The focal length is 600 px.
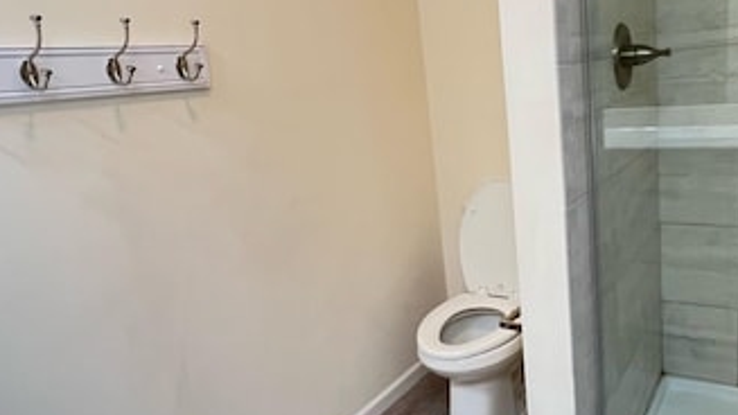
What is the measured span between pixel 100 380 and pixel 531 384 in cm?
101

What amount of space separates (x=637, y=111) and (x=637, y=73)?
0.12m

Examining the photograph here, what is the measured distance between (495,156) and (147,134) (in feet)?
4.07

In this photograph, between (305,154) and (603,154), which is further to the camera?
(305,154)

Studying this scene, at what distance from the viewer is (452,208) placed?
8.13ft

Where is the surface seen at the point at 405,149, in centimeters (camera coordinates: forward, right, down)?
(234, 15, -22)

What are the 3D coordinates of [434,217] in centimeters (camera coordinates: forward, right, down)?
(249, 29, 4)

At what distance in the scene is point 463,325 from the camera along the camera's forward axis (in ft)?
7.24

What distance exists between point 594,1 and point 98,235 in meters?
1.29

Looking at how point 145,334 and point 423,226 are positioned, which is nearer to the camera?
point 145,334

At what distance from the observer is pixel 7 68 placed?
1.32 meters

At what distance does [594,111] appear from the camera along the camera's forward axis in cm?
142

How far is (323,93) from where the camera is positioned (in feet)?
6.60

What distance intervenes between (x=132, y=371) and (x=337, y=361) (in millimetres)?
730

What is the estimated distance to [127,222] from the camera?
5.05ft

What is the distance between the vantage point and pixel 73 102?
4.71ft

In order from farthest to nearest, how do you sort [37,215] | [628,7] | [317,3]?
[317,3]
[628,7]
[37,215]

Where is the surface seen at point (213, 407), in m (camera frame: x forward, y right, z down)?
(1.74, -0.41, 0.54)

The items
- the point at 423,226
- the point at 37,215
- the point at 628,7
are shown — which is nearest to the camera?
the point at 37,215

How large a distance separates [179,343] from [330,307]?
0.56 meters

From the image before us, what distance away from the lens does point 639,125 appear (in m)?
1.80

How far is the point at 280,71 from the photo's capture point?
73.9 inches

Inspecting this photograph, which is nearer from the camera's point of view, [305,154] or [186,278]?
[186,278]
